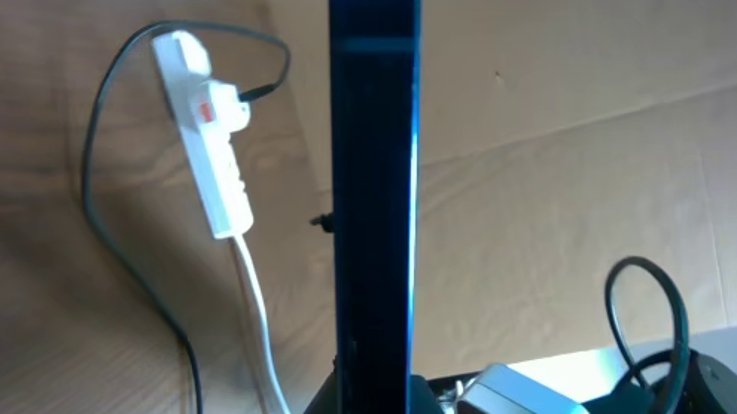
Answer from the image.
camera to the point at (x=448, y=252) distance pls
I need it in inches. 36.2in.
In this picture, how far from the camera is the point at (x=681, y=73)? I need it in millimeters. 802mm.
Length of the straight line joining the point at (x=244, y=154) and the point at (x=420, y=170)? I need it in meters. 0.375m.
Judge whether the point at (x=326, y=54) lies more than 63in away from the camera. No.
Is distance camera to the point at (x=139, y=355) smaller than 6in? No.
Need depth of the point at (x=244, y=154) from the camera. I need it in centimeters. 63.7cm.
